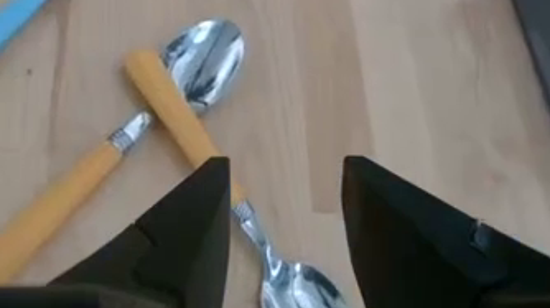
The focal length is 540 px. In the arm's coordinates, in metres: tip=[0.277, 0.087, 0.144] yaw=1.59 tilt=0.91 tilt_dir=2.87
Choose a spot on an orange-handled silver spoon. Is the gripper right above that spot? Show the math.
Orange-handled silver spoon: pixel (172, 98)
Going straight down, the gripper lands at: (137, 281)
Offset right in the picture ~ 0.008 m
Offset up in the picture ~ 0.088 m
Picture right, in the arm's axes = (cos(yaw), sin(yaw)) = (cos(1.59), sin(1.59)) = (-0.019, 1.000)
Picture up, in the arm's axes = (-sin(yaw), cos(yaw)) = (-1.000, -0.019)
Move = offset right * picture right + offset up * picture up = 0.008 * (-0.019, 1.000) + 0.088 * (-1.000, -0.019) = (-0.088, 0.006) m
Target = tip + move = (0.277, 0.087) + (-0.088, 0.006) = (0.189, 0.093) m
Length of the move = sqrt((-0.088)**2 + 0.006**2) = 0.088 m
Lined up (within 0.02 m)? 0.088 >= 0.02, so no
